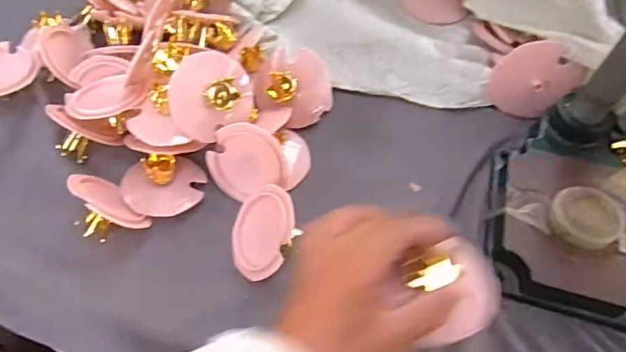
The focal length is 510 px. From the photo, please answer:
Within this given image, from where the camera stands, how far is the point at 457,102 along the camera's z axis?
1.774 feet

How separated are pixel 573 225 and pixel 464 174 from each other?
96 mm

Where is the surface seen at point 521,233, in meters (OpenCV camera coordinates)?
(0.159, 0.045, 0.439)

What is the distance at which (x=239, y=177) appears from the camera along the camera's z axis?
1.486ft

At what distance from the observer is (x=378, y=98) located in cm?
55.6

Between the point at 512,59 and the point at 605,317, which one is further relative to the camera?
the point at 512,59

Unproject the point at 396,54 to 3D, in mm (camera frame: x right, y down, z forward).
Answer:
(83, -127, 559)

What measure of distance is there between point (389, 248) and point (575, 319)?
8.42 inches

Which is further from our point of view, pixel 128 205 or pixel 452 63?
pixel 452 63

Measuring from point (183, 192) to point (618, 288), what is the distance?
0.348 m

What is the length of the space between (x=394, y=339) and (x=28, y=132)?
39.3 centimetres

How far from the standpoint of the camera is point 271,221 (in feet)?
1.335

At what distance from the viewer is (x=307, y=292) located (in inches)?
11.83

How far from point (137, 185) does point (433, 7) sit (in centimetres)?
40.5

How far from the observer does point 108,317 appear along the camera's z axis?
42.6 cm

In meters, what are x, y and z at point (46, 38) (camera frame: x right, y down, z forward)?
(-0.266, -0.138, 0.476)

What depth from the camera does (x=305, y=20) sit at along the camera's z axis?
591 mm

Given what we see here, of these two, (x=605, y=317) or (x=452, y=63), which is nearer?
(x=605, y=317)

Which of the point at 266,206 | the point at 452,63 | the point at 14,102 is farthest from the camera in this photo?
the point at 452,63

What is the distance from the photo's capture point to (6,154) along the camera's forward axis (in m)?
0.453

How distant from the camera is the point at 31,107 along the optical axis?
1.596 ft

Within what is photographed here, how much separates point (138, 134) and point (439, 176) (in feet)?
0.906

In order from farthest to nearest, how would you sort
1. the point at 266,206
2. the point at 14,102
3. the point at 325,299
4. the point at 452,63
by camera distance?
the point at 452,63, the point at 14,102, the point at 266,206, the point at 325,299
